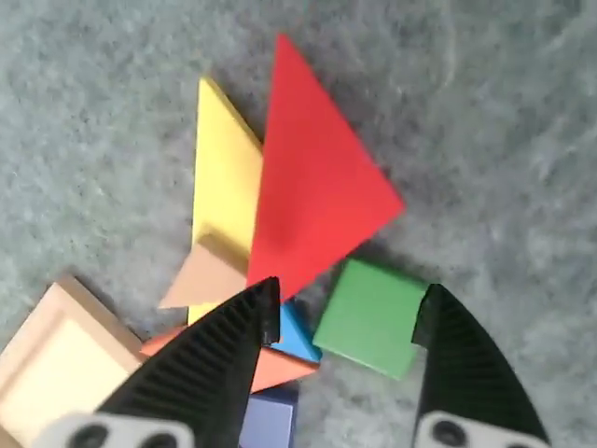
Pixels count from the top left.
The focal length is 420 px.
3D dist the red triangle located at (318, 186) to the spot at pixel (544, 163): 2.7 in
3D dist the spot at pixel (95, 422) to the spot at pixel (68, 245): 5.3 in
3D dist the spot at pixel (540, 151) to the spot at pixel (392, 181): 1.8 in
